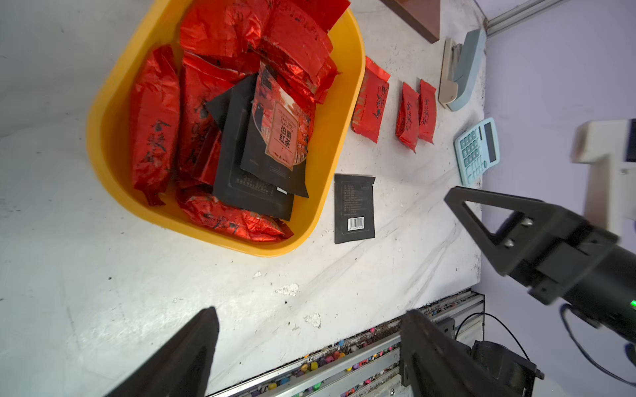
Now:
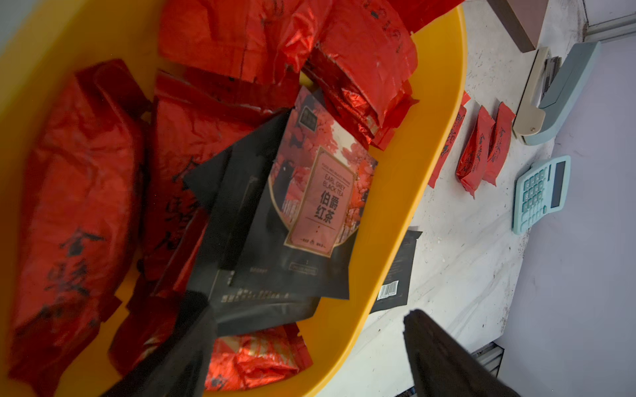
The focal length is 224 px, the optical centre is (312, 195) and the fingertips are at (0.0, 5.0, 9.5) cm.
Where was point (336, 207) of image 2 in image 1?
[290, 138]
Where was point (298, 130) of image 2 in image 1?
[262, 87]
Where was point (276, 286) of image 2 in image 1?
[264, 177]
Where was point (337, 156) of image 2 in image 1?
[286, 107]
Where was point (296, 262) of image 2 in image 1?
[273, 167]
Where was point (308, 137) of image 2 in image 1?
[268, 92]
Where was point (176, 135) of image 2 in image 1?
[195, 86]
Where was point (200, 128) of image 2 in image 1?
[206, 83]
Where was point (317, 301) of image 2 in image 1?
[292, 200]
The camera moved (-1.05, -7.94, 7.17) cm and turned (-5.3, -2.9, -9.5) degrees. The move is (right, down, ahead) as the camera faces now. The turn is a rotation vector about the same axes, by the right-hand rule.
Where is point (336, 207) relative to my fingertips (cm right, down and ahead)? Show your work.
Same point in image 1: (290, 138)
Lens distortion: small
With the camera's turn undone = (290, 138) rotated by (5.3, 2.9, 9.5) degrees = (313, 114)
Parallax in y = 114 - 207 = -93 px
Pixels from centre = 114 - 195 = -81 px
Depth = (focal length * move down - pixels from centre * move ahead) / parallax = (224 * (-7.94) - (-81) * 7.17) / (-93) = (-1778.56 - (-580.77)) / (-93) = -1197.79 / (-93) = 12.9 cm
Right of the camera = (x - centre x) * depth / focal length = (336 - 312) * 12.9 / 224 = 1.4 cm
Down from the camera = (y - centre y) * depth / focal length = (207 - 195) * 12.9 / 224 = 0.7 cm
From the fingertips = (right, down, depth) - fingertips = (1.4, 0.7, 12.9) - (0.0, 5.0, 9.5) = (1.4, -4.3, 3.4) cm
Between the fingers? no
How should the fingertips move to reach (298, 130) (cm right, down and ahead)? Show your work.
Same point in image 1: (262, 87)
Lens distortion: small, but non-square pixels can throw off triangulation
Depth: about 10.4 cm
Right of the camera = (x - centre x) * depth / focal length = (298 - 312) * 10.4 / 224 = -0.7 cm
Down from the camera = (y - centre y) * depth / focal length = (130 - 195) * 10.4 / 224 = -3.0 cm
From the fingertips = (right, down, depth) - fingertips = (-0.7, -3.0, 10.4) - (0.0, 5.0, 9.5) = (-0.7, -8.0, 0.9) cm
Between the fingers? no
